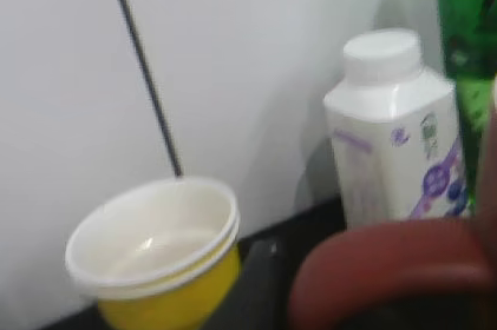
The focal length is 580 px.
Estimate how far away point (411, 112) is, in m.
0.274
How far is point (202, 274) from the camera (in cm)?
21.6
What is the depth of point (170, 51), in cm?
29.9
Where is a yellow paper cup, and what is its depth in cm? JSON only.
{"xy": [154, 256], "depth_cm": 25.1}
